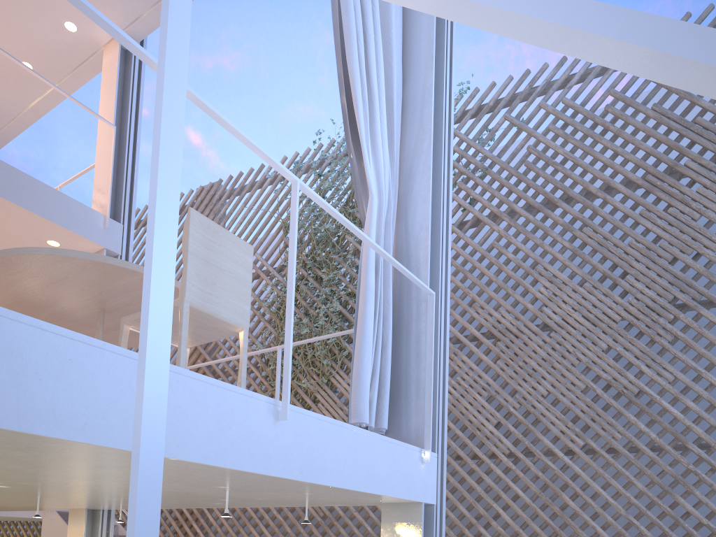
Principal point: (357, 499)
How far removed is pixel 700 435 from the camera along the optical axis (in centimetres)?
299

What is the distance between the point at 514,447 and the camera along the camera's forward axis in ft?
11.3

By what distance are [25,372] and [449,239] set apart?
1.56 m

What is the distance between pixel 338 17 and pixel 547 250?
5.92ft

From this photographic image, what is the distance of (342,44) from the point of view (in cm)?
210

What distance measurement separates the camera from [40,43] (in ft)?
10.2

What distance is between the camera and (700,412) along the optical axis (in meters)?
3.00

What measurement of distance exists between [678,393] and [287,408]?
2636mm

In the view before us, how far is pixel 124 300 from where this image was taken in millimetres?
1524

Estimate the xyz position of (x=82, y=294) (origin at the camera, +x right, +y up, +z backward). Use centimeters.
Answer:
(-72, 53, -149)

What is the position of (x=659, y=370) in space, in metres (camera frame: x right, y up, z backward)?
(1.63, 0.70, -3.11)

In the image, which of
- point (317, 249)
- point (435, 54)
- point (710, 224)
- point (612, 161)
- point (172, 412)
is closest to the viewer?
point (172, 412)

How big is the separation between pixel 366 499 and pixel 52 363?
3.39ft

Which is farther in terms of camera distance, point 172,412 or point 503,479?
point 503,479

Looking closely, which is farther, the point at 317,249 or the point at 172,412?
the point at 317,249

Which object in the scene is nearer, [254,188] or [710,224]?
[710,224]

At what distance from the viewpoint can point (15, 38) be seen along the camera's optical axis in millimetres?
3079

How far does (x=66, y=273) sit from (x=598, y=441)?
3.89 metres

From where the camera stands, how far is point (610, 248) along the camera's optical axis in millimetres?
3282

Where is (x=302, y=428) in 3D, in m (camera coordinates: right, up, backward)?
(-0.13, 0.16, -1.30)

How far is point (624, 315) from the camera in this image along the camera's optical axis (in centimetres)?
322

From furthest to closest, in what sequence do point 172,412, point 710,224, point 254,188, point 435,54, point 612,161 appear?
point 254,188 → point 612,161 → point 710,224 → point 435,54 → point 172,412

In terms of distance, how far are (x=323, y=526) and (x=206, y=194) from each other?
10.4 feet
